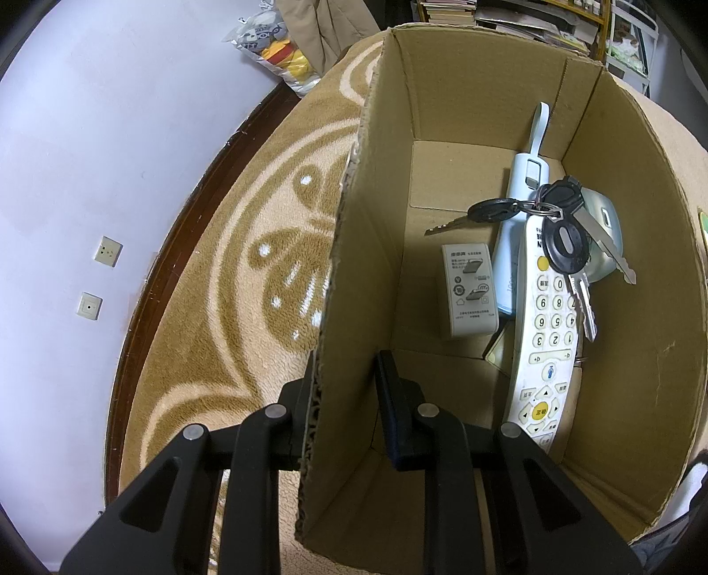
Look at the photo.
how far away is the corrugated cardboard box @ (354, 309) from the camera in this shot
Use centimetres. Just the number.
8.9
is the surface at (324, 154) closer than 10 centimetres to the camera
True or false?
false
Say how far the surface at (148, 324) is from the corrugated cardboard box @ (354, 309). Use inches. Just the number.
43.4
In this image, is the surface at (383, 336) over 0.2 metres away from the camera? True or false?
false
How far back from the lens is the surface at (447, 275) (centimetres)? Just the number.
11.9
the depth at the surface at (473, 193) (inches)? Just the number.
6.9
